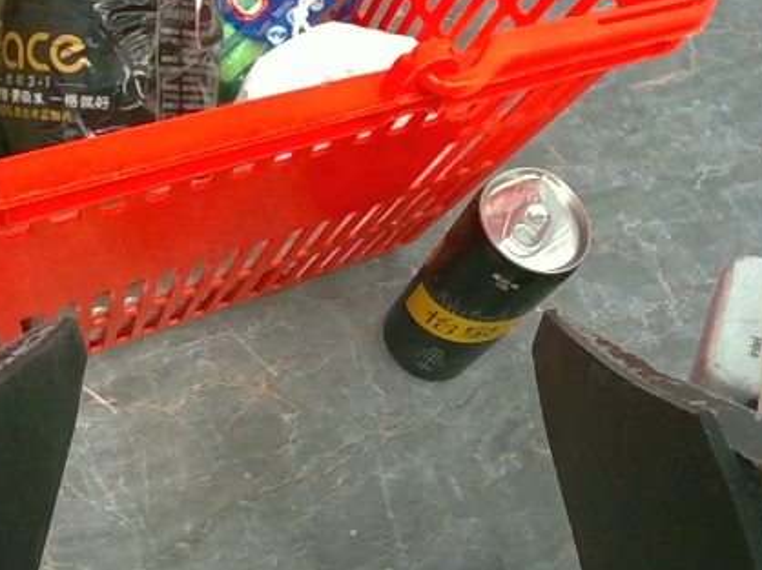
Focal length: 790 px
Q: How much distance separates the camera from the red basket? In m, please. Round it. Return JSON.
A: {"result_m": 0.27}
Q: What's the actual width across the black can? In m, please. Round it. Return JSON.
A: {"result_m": 0.05}
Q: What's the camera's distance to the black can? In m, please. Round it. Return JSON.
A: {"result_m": 0.34}
